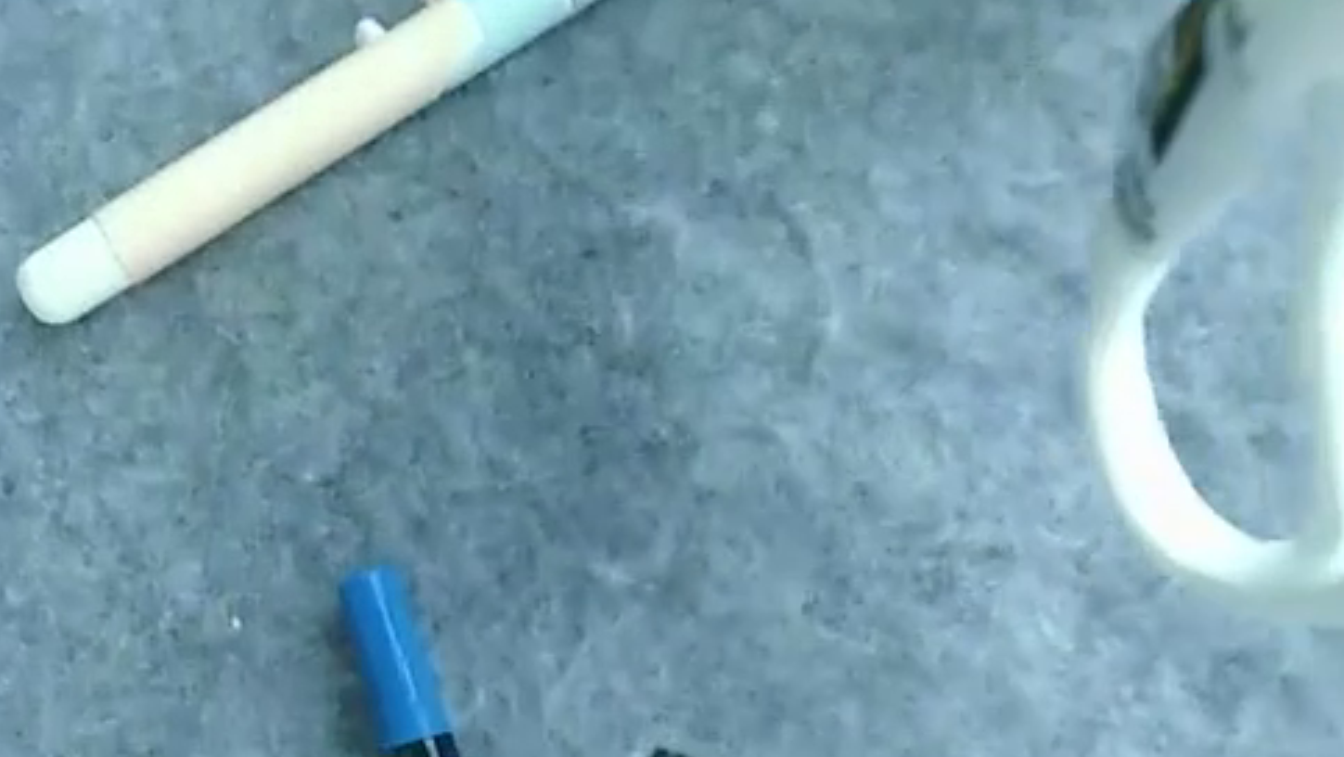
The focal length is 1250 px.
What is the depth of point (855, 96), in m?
0.196
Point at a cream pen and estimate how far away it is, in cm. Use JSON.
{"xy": [385, 87], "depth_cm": 18.9}
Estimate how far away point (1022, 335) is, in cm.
18.7
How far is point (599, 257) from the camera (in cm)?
19.3
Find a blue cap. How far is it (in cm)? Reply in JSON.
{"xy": [396, 658], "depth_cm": 17.4}
